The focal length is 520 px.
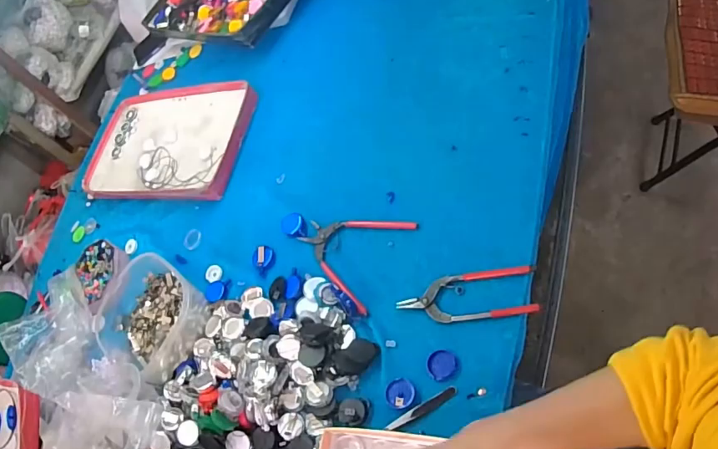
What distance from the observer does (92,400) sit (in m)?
0.519

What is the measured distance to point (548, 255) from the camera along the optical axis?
3.337 ft

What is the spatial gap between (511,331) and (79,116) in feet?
5.651

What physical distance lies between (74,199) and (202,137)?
31.9 centimetres

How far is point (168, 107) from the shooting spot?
0.864 metres

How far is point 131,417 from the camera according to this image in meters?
0.508

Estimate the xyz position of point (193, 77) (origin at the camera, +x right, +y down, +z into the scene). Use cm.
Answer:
(-30.5, -26.8, 88.4)

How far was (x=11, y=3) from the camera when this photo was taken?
1323 mm

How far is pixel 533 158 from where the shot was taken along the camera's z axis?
57.3 cm

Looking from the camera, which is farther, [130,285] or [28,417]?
[130,285]

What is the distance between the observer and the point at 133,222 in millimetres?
784

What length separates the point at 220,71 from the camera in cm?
85.4

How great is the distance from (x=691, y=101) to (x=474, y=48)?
36.5 cm

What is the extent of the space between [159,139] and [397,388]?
0.599m

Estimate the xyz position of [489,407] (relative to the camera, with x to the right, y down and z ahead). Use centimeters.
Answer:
(12.9, 18.4, 48.0)

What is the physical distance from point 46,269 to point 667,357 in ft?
3.174

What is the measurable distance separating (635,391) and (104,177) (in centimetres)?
85.9

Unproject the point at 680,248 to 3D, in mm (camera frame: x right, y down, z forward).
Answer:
(700, 52, 961)

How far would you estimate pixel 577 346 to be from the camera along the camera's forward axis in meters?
1.002
